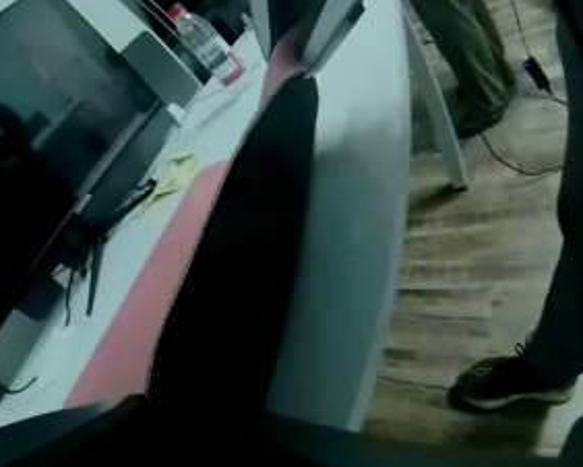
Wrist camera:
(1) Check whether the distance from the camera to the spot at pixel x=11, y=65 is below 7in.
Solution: no
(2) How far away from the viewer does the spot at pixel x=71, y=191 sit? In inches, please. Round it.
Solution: 18in
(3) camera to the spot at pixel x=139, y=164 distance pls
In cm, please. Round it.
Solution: 69cm
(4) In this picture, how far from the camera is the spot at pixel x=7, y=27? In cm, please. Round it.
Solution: 33cm
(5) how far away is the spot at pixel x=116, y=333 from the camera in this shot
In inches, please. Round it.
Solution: 14in
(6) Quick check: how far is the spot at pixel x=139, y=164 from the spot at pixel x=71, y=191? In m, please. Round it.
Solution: 0.26m
